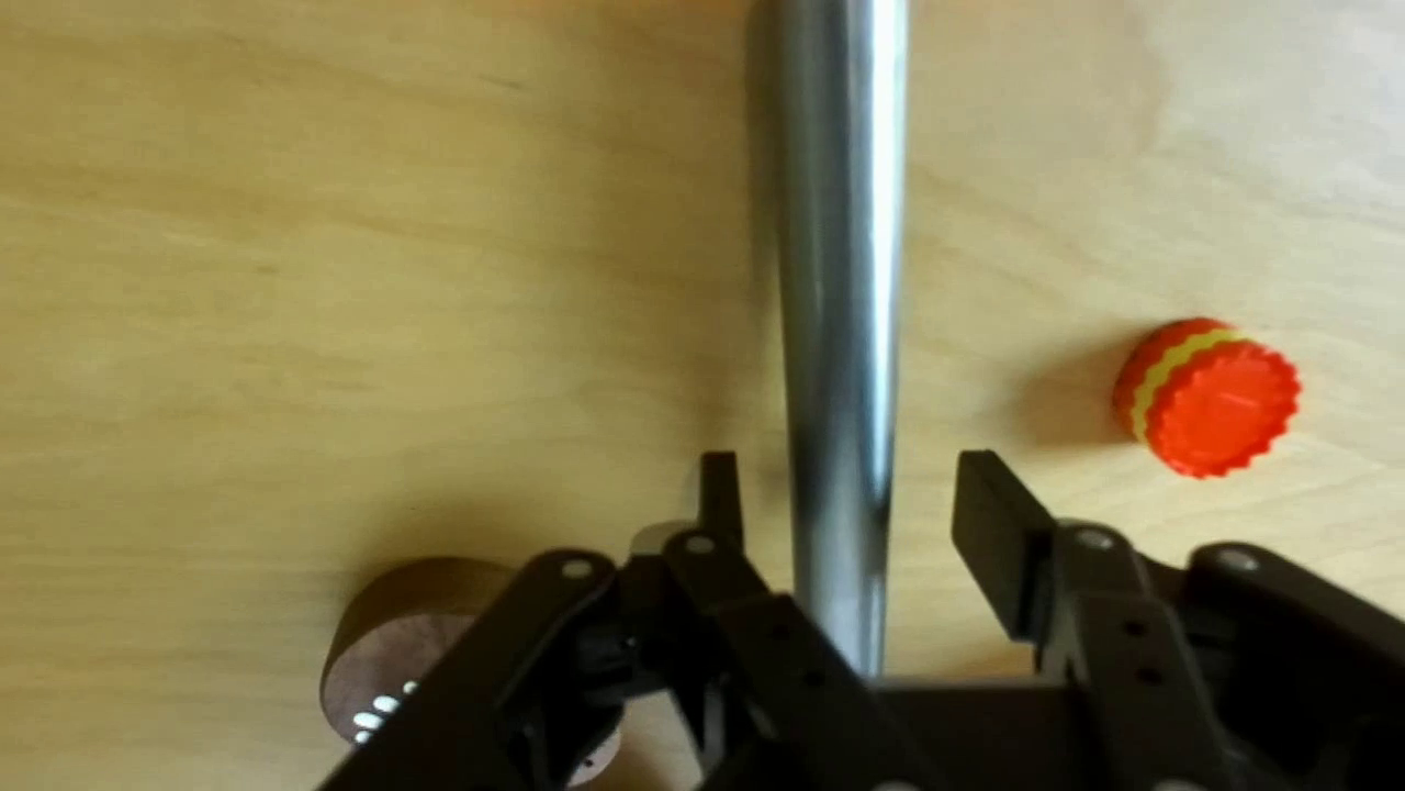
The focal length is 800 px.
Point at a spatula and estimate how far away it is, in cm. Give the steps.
Position in the image: (844, 331)
Opposite edges: (784, 339), (896, 339)
Size in the image = 896 - 784 = 112 px
Actual size ≈ 2.0 cm
Depth = focal length * actual size / size in the image = 800 * 2.0 / 112 = 14.3 cm
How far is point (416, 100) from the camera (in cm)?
13.6
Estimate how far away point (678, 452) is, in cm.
17.6
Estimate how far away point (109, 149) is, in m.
0.133
